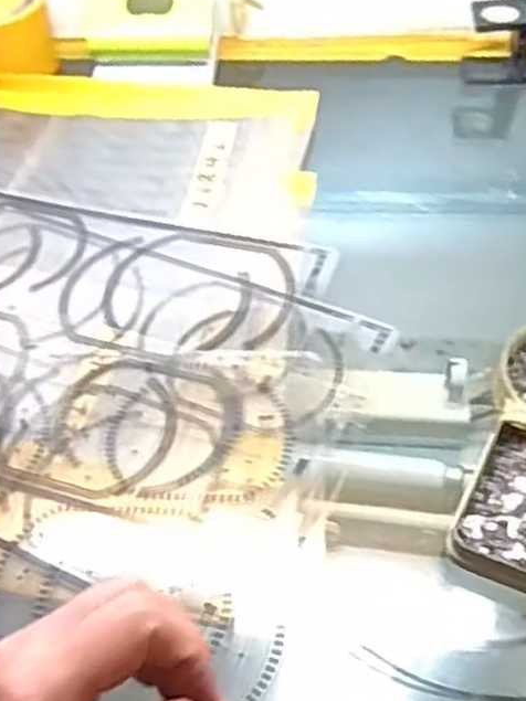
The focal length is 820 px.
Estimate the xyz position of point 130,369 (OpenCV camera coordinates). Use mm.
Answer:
(-77, 11, 479)

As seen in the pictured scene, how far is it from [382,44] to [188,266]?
0.327 meters

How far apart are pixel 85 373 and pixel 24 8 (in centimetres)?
37.5

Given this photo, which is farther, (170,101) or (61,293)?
(170,101)

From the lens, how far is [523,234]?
2.899 feet

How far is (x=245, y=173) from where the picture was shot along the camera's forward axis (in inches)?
23.83

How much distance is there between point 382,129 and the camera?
0.890 metres

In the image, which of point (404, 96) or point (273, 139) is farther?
point (404, 96)

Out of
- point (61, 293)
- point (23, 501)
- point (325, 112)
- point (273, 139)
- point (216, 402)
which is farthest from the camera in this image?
point (325, 112)

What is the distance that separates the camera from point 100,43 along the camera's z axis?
70.8 centimetres

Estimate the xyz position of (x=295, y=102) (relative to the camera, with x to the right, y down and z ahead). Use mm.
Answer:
(24, -186, 663)

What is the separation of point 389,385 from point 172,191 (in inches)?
8.74

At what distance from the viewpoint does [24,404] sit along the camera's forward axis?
0.459 meters

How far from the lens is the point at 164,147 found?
63.9cm

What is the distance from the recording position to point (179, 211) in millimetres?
584

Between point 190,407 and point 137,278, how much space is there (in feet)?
0.385

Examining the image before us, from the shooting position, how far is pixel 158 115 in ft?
2.197

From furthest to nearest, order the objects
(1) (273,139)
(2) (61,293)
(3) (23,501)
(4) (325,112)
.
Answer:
1. (4) (325,112)
2. (1) (273,139)
3. (2) (61,293)
4. (3) (23,501)

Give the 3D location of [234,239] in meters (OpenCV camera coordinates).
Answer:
(-0.019, -0.072, 0.558)

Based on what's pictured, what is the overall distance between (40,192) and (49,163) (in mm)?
36

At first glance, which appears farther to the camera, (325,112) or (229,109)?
(325,112)

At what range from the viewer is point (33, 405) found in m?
0.459

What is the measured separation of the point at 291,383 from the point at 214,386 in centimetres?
4.3
